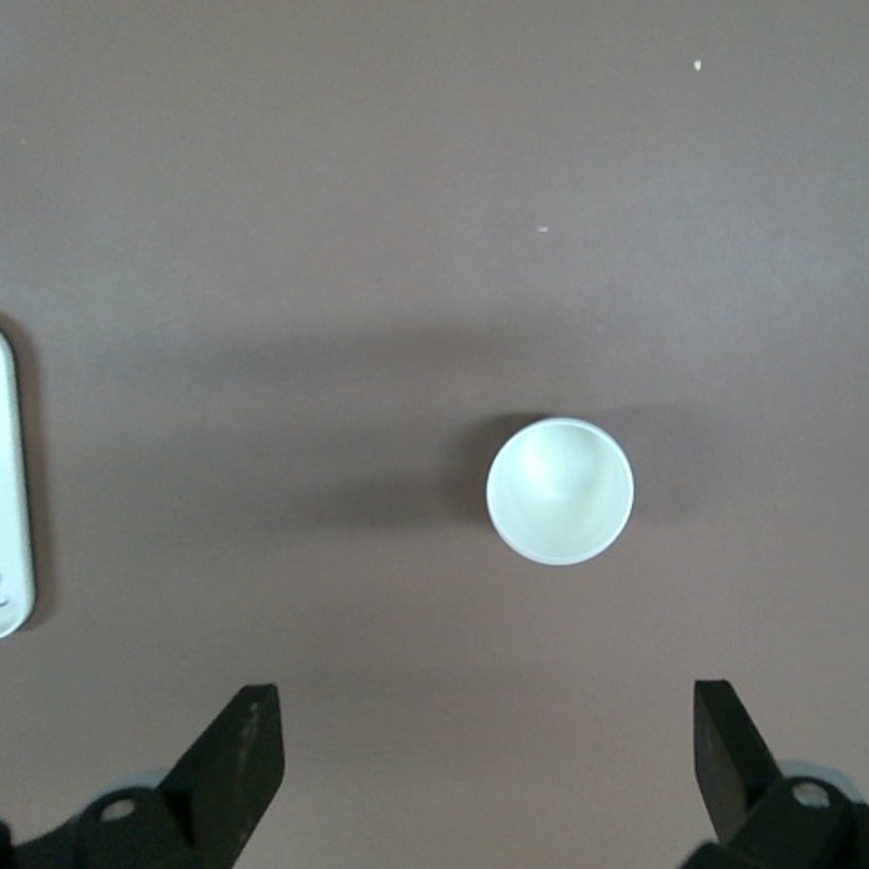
Centering the tool tip on the cup calls for a sideways translation of three centimetres to the right.
The cup lies ahead of the gripper tips, along the gripper axis, by twenty-eight centimetres.
